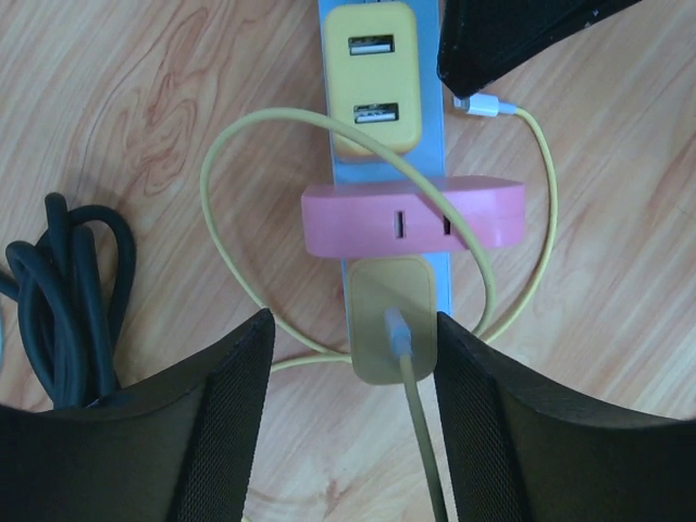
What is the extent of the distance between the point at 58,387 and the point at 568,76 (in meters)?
0.251

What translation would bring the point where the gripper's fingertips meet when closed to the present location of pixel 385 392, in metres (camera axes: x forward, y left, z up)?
(0.061, -0.016, -0.043)

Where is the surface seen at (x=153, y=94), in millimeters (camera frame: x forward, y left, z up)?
(181, 87, 73)

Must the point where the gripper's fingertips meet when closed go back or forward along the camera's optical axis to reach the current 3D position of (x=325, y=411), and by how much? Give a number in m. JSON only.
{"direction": "forward", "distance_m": 0.062}

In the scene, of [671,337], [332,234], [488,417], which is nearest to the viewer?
[488,417]

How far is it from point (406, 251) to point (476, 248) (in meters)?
0.018

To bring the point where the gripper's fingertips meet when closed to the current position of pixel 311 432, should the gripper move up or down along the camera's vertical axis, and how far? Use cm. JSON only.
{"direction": "down", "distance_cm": 6.4}

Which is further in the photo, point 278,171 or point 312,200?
point 278,171

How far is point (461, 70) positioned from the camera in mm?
113

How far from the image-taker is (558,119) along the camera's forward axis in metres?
0.189

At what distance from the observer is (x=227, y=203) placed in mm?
191

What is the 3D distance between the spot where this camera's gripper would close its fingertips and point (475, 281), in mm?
79

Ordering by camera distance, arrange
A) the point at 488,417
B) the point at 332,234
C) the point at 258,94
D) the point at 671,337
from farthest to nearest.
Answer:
1. the point at 671,337
2. the point at 258,94
3. the point at 332,234
4. the point at 488,417

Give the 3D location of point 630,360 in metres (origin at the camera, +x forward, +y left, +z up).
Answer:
(0.211, -0.138, -0.049)

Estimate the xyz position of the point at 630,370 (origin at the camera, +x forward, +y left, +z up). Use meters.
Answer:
(0.212, -0.139, -0.054)

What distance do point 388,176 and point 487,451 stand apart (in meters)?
0.083

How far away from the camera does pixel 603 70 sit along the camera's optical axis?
18.5 cm

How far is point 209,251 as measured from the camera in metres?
0.195

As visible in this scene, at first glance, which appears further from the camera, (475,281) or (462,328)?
(475,281)

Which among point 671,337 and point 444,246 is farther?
point 671,337

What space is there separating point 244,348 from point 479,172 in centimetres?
13.5

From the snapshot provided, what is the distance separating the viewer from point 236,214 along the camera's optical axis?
192 millimetres

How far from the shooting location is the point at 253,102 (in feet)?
0.601

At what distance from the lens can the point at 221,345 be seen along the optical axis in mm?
105

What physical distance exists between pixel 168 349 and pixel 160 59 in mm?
130

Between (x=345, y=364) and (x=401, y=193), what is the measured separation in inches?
4.67

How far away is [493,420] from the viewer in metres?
0.079
